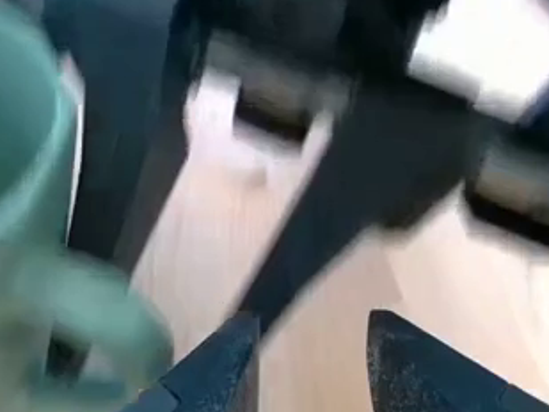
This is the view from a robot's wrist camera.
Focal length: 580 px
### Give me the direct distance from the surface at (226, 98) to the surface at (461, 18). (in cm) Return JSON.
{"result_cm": 19.9}

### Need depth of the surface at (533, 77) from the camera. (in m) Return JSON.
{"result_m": 0.360}

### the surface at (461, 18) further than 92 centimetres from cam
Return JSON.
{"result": false}

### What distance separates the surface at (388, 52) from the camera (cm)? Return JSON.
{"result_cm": 13.0}

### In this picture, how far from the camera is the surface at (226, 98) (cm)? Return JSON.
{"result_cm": 27.8}

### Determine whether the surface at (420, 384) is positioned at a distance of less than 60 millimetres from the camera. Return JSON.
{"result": false}

